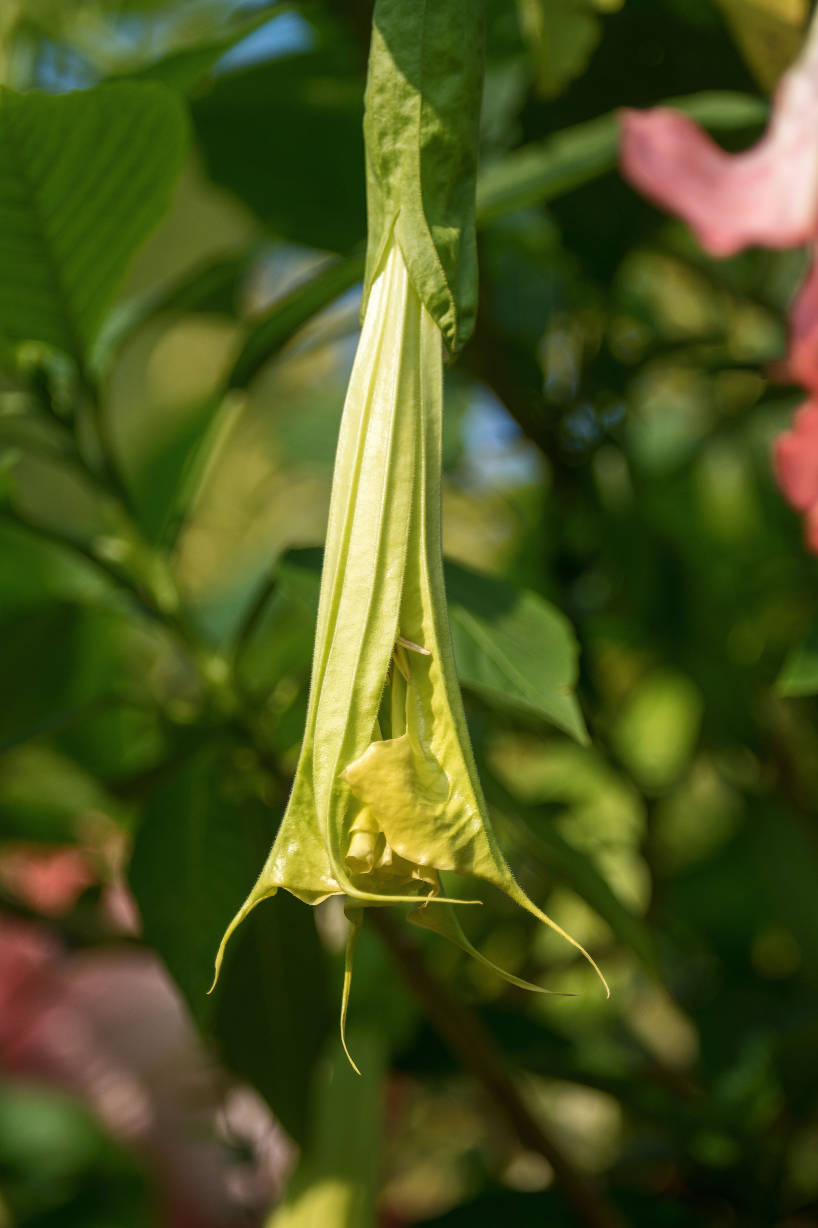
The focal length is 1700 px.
The distance from the trumpet-shaped flower tube at pixel x=396, y=646 to the green leaf at pixel x=592, y=154 is 197 mm.
The camera sees the green leaf at pixel x=592, y=154 at a depth of 474 mm.
